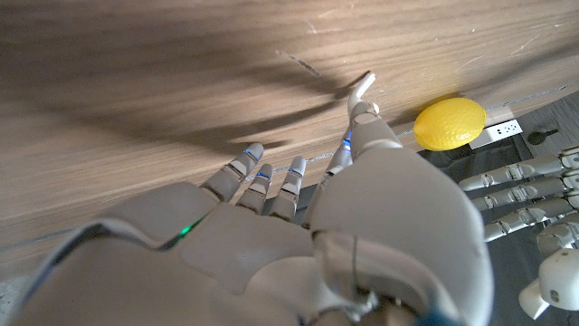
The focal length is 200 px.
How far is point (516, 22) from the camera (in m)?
0.142
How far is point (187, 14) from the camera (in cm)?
7.0
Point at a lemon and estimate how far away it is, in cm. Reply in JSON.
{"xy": [449, 125], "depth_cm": 22.5}
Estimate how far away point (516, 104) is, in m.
0.444
